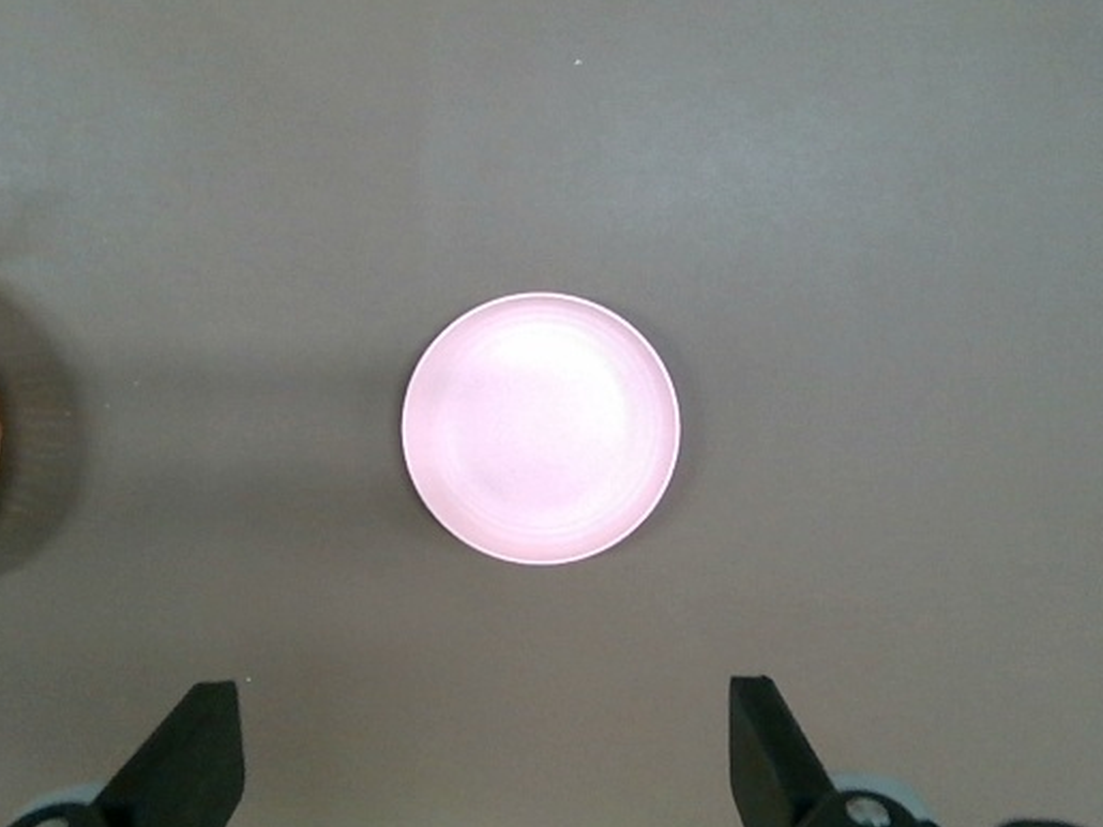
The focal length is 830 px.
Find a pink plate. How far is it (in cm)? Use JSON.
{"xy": [542, 406], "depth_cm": 59.9}
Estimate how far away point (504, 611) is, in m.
0.63
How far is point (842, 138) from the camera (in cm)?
57.0
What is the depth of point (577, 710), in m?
0.65
